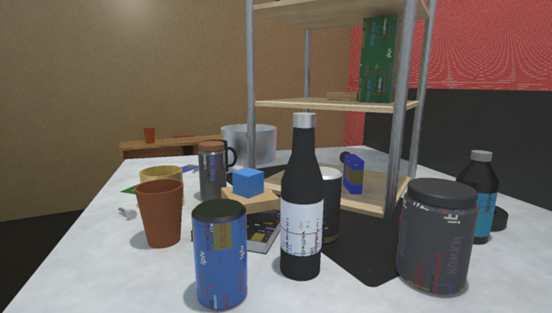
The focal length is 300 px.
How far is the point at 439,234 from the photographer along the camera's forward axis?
36.7cm

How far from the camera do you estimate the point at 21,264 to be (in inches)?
77.84

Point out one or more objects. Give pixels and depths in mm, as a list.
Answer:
- pot [240, 143]: 986 mm
- box [379, 59]: 686 mm
- jar [437, 235]: 369 mm

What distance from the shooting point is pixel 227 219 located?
0.34m

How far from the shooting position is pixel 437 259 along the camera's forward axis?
375 mm

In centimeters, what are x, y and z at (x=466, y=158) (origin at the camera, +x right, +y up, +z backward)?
(54.4, -0.7, -84.8)

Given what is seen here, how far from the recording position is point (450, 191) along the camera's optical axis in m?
0.38

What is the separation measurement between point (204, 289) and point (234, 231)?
85 millimetres

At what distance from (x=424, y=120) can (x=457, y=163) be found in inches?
7.37

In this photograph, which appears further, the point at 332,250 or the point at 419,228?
the point at 332,250

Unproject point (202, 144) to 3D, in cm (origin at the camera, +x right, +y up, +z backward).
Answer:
(-16.5, 2.7, -66.0)

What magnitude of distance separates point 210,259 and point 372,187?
536mm

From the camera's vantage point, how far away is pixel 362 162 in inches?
27.55

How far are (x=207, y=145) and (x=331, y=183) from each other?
30.1cm

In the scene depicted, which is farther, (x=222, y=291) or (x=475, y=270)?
(x=475, y=270)

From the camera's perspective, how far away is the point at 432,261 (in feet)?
1.24

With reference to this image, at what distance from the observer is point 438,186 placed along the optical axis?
15.55 inches

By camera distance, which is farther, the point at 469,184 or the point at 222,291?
the point at 469,184
